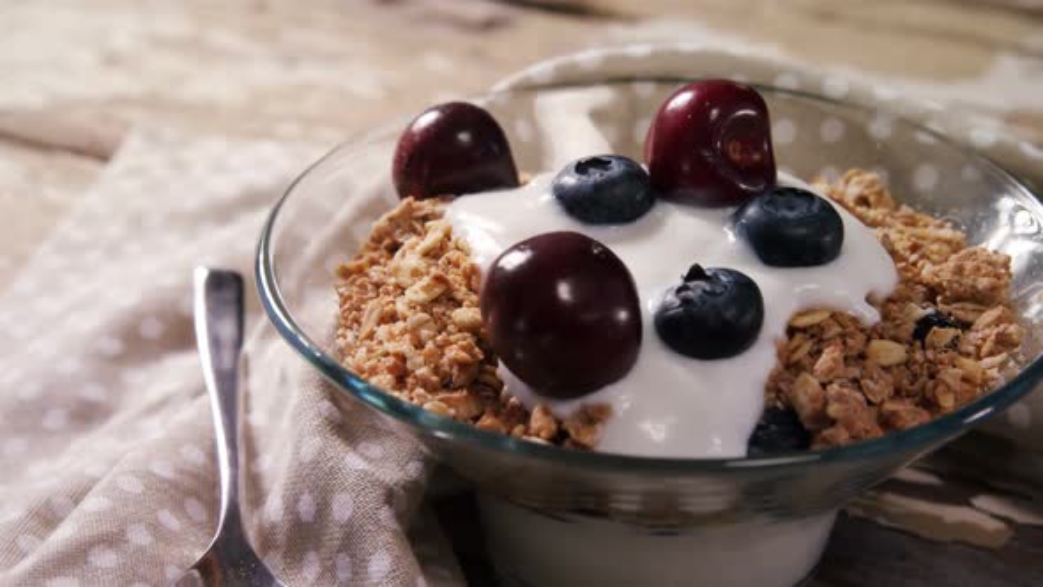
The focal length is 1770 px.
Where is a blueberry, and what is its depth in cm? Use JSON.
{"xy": [791, 228], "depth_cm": 27.2}
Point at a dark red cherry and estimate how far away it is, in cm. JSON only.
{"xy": [563, 313], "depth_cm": 25.4}
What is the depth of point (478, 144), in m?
0.306
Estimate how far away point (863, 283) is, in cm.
27.5
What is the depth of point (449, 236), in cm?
29.1
